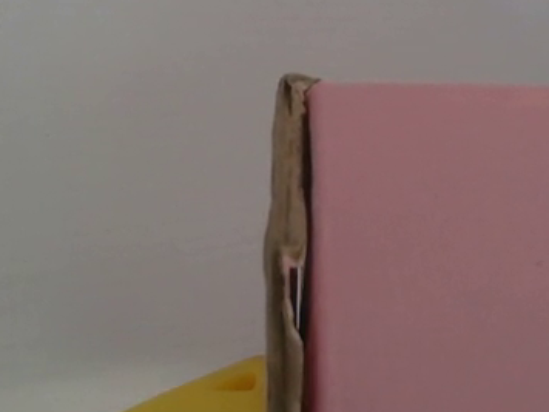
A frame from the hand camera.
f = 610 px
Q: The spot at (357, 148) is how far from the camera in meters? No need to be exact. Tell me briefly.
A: Maybe 0.07m.
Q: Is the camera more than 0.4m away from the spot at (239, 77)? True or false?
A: false
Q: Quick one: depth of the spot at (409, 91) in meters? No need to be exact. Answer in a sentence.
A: It's 0.07m away.
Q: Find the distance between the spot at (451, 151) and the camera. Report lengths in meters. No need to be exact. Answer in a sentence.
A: I'd say 0.07m.
